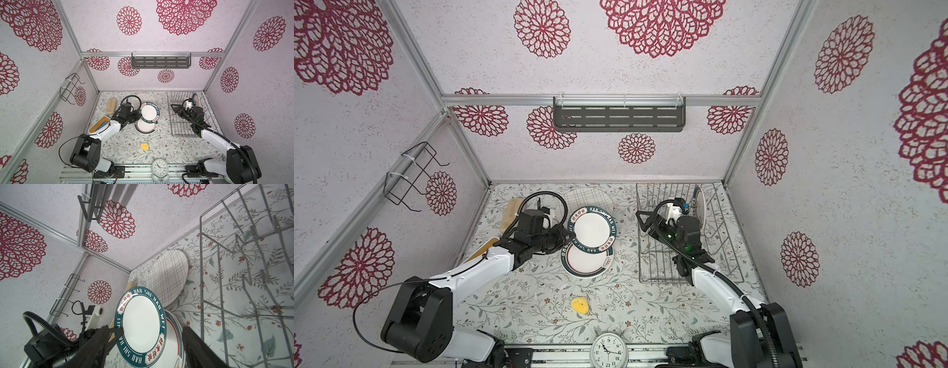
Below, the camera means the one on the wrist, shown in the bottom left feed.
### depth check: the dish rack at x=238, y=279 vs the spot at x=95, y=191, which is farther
The spot at x=95, y=191

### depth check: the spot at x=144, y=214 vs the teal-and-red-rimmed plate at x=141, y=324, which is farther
The spot at x=144, y=214

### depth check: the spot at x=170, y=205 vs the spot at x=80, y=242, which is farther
The spot at x=80, y=242

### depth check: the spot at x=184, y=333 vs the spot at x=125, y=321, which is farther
The spot at x=125, y=321

